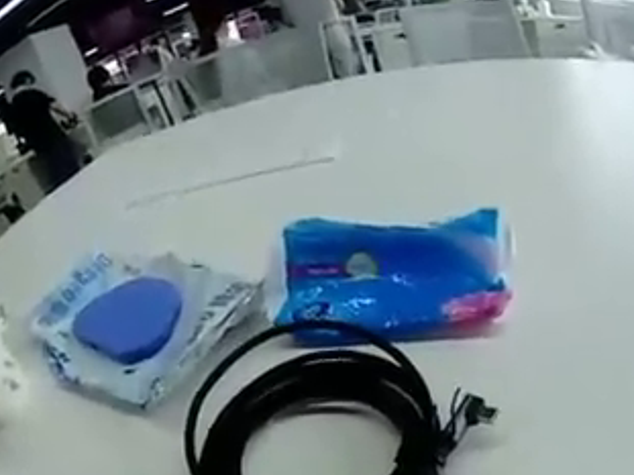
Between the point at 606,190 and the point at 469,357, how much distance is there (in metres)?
0.228

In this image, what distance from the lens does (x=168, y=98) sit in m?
3.617

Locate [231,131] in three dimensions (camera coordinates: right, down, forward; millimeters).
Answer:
(-155, -205, 787)

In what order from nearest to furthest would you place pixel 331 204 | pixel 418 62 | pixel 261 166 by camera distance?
pixel 331 204
pixel 261 166
pixel 418 62

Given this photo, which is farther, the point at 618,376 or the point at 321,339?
the point at 321,339

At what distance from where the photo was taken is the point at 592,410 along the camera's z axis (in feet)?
0.489

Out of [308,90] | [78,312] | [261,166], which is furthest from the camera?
[308,90]

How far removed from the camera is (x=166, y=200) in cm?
53.5

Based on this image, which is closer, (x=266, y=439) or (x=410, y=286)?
(x=266, y=439)

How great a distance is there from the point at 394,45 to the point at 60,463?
10.292ft

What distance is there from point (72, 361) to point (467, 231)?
0.280 meters

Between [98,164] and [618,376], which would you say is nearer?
[618,376]

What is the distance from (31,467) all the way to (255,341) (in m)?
0.161

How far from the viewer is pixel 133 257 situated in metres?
0.359

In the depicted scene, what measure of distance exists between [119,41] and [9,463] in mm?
3837

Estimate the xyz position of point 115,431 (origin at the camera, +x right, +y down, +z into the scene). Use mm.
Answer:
(-113, 105, 203)

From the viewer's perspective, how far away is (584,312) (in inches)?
7.86

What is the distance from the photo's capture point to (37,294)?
0.407 m

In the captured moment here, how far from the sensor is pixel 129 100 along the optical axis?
2.671m

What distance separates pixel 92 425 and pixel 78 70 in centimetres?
531.9

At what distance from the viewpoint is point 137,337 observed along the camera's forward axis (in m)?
0.258

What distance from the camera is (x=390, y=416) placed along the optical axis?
0.171 meters

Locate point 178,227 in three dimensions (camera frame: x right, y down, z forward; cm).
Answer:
(-14.4, -1.4, 43.6)
